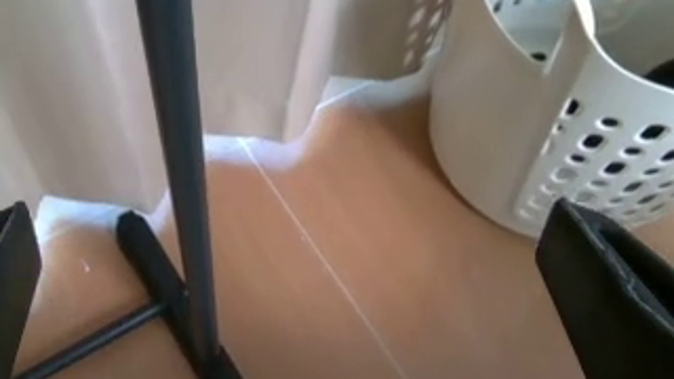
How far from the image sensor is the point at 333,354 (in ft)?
2.558

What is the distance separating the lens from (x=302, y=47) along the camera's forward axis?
738 mm

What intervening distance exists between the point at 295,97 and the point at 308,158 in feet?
0.408

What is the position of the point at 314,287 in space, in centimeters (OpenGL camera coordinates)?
(-2.7, -11.8, -82.2)

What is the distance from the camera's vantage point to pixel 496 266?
869mm

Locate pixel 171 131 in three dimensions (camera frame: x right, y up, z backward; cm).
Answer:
(-8.5, 3.0, -35.1)

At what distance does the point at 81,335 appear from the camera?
748 mm

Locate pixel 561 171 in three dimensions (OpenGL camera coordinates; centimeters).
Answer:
(22.3, 1.6, -73.2)

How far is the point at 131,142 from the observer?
679 millimetres

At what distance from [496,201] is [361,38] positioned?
9.99 inches

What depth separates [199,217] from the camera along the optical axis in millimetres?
439

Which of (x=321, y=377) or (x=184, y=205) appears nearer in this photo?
(x=184, y=205)

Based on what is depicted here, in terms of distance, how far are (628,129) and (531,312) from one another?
0.946 feet

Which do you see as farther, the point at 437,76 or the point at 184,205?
the point at 437,76

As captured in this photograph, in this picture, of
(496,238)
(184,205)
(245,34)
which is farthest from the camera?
(496,238)

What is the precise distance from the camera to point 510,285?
0.857 m

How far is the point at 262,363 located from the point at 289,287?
100 millimetres

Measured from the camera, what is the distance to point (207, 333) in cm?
64.3

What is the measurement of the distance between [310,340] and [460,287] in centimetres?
19.5

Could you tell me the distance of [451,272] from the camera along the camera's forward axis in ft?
2.807

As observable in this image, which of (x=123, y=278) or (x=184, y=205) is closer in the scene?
(x=184, y=205)

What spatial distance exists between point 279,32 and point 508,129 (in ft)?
0.824

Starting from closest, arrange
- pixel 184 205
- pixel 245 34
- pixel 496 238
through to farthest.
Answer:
pixel 184 205 < pixel 245 34 < pixel 496 238
